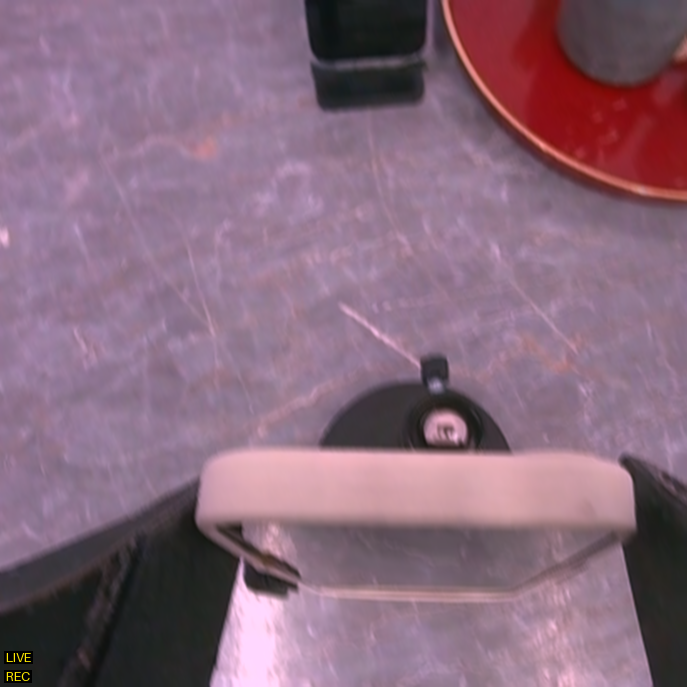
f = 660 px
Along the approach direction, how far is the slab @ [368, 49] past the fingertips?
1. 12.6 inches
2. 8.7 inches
1

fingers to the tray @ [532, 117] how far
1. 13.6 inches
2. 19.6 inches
1

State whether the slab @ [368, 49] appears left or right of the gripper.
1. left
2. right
1

